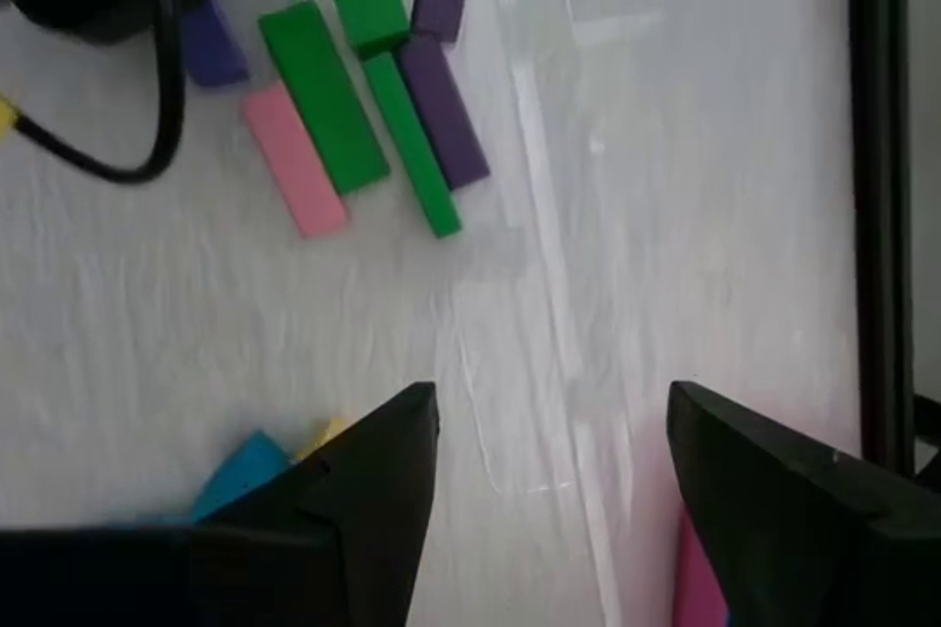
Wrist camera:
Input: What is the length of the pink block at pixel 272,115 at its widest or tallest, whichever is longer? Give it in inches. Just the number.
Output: 2.9
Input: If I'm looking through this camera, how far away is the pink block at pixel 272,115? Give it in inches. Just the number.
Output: 11.0
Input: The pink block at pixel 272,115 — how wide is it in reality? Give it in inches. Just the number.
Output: 1.0
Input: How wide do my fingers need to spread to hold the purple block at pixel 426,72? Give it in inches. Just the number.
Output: 0.9
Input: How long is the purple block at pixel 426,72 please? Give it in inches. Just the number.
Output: 2.9
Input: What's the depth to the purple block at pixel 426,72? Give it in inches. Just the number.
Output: 11.1
